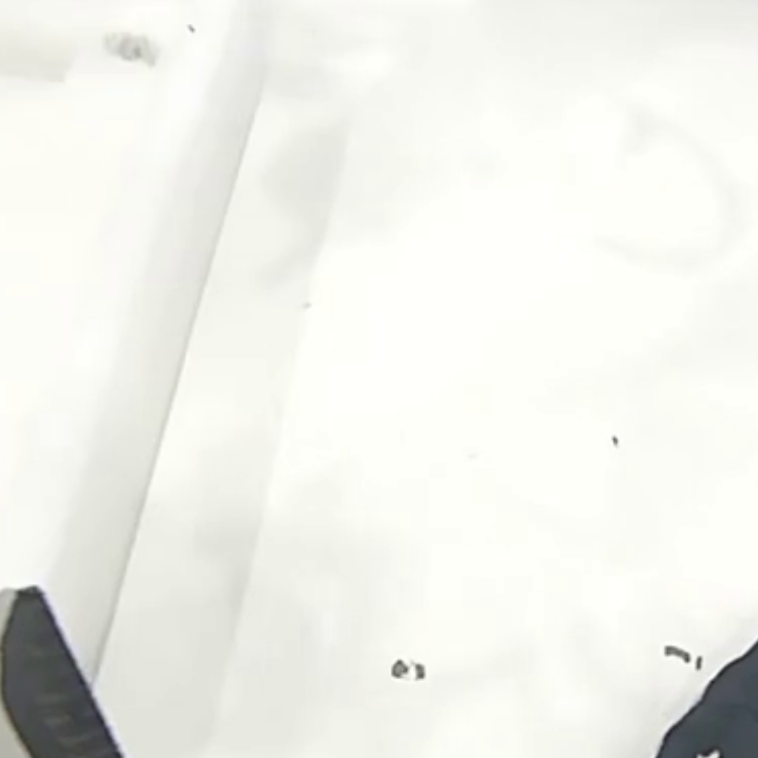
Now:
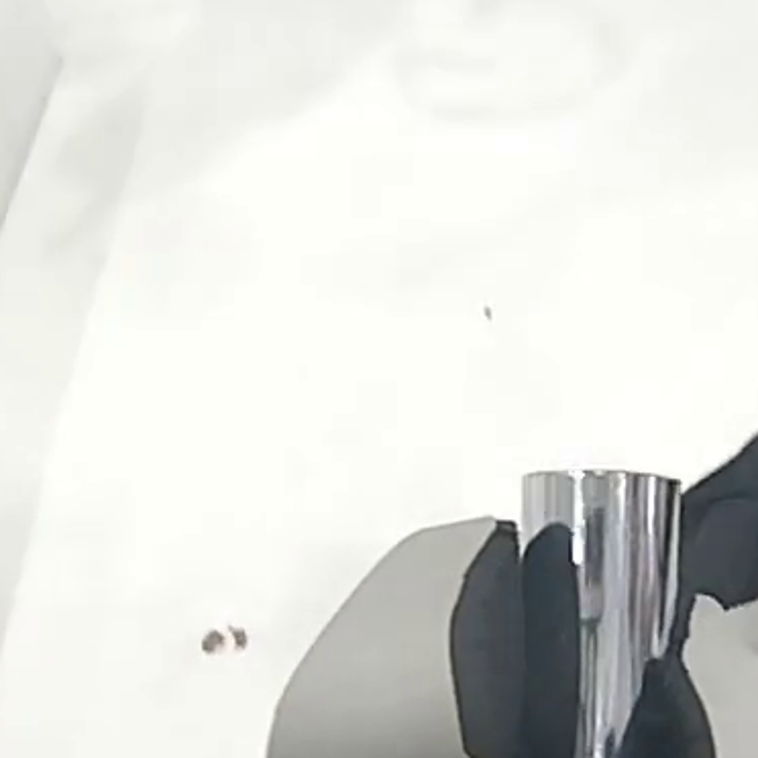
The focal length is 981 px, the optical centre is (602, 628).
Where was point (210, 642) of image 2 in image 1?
[397, 670]
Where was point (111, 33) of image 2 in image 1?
[309, 55]
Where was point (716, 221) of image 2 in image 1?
out of view
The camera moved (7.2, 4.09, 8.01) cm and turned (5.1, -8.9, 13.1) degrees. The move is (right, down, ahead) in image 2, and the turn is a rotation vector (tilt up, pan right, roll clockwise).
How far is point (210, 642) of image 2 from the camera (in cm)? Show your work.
In image 1: (397, 670)
Lens distortion: small
Corrected for the turn = (397, 670) rotated by (-5.1, 8.9, -13.1) degrees = (574, 784)
Parallax in x = 574 - 210 = 364 px
Pixels from centre = 574 - 602 = -28 px
Depth = (focal length * move right - pixels from centre * move ahead) / parallax = (981 * 7.2 - (-28) * 8.01) / 364 = (7063.2 - (-224.28)) / 364 = 7287.48 / 364 = 20.0 cm
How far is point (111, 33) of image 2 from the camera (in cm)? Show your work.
In image 1: (309, 55)
Lens distortion: too large to triangulate
Estimated depth: about 32.5 cm
